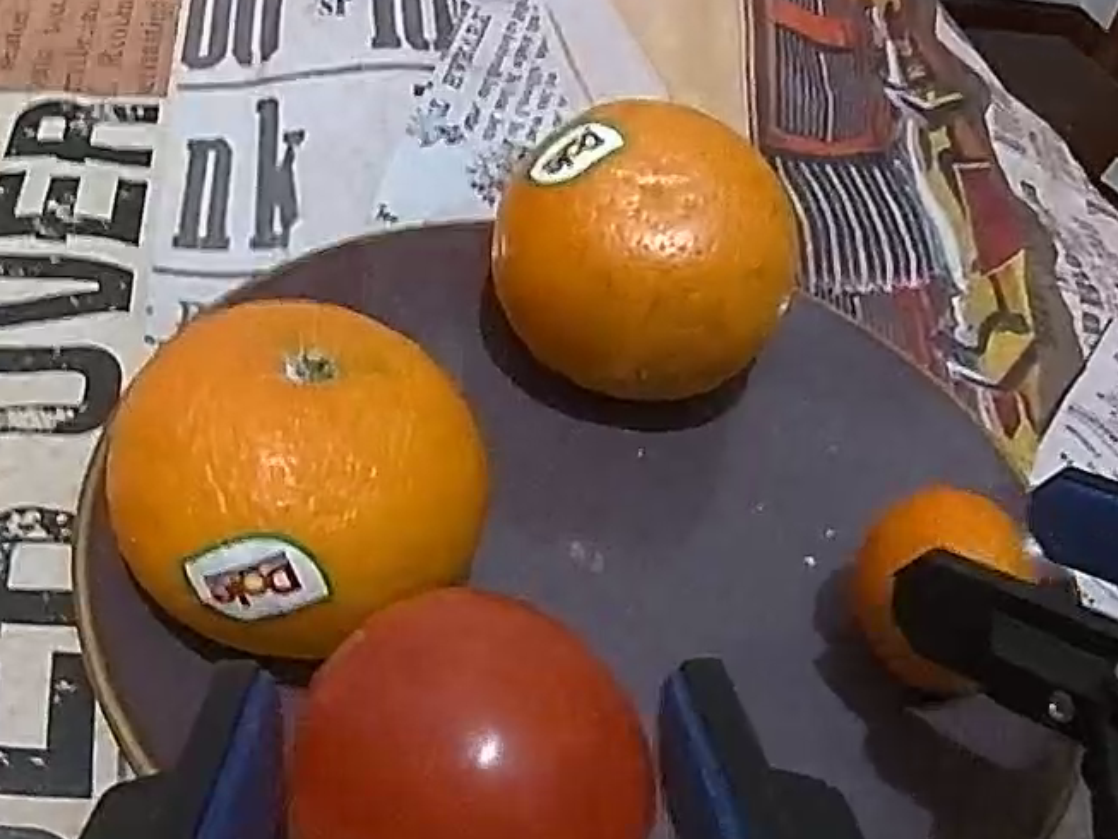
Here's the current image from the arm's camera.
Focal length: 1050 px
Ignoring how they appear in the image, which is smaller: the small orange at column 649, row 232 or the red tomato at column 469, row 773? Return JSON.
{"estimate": "red tomato"}
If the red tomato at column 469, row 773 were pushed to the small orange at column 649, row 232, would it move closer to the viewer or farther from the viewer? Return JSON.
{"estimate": "farther"}
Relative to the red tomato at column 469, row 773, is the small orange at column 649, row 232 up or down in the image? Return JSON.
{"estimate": "up"}
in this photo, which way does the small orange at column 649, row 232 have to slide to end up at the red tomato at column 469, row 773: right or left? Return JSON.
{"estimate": "left"}
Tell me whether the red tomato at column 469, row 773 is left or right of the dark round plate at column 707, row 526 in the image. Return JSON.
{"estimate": "left"}
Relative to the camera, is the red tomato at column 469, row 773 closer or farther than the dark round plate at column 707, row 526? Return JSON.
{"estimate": "closer"}
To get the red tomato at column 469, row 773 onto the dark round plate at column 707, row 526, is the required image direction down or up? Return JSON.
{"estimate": "up"}
